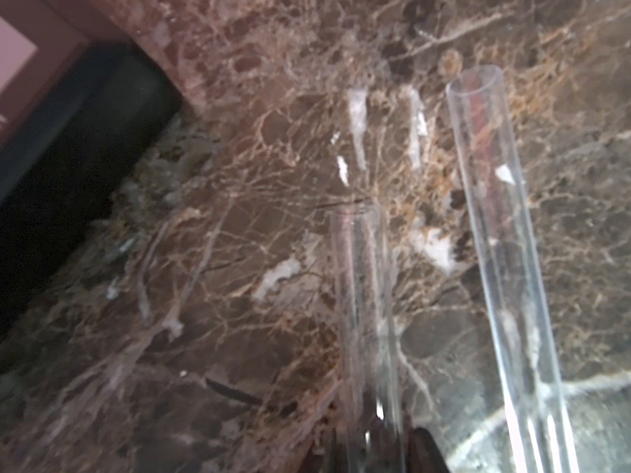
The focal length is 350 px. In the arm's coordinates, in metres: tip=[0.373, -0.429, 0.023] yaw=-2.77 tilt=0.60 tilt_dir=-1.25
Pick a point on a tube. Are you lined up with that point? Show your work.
Tube: at (547, 467)
Spot straight below the gripper: (366, 440)
Error right in the image ≈ 0.051 m
Error up in the image ≈ -0.008 m
Image right, in the arm's axes = (cos(yaw), sin(yaw)) = (cos(-2.77), sin(-2.77)) = (-0.932, -0.363)
Image up, in the arm's axes = (-sin(yaw), cos(yaw)) = (0.363, -0.932)
Move = error right × image right + error up × image up = 0.051 × (-0.932, -0.363) + (-0.008) × (0.363, -0.932) = (-0.050, -0.011) m
Goal = tip + move = (0.373, -0.429) + (-0.050, -0.011) = (0.323, -0.440) m
Distance to move = √((-0.050)² + (-0.011)²) = 0.051 m
Lined up (within 0.02 m)? 0.051 ≥ 0.02, so no
